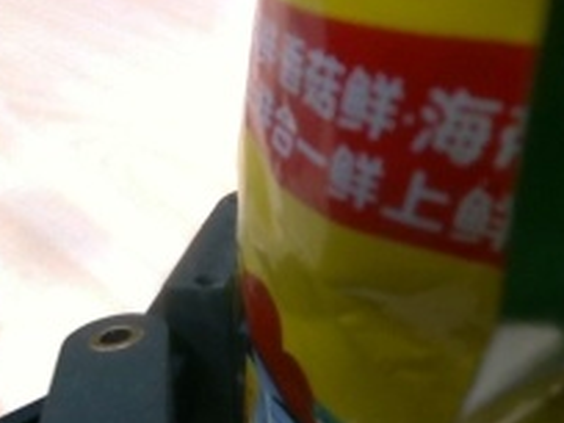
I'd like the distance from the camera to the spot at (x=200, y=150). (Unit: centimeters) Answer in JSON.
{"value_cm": 34.0}
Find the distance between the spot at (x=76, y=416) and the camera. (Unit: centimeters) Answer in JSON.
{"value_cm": 6.2}
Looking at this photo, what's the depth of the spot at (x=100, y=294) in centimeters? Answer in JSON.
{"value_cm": 24.7}
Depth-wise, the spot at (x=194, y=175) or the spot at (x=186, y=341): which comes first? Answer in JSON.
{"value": "spot at (x=186, y=341)"}
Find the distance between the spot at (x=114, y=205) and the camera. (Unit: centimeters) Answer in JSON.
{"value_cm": 29.3}
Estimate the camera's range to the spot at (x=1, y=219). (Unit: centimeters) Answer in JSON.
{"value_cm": 28.0}
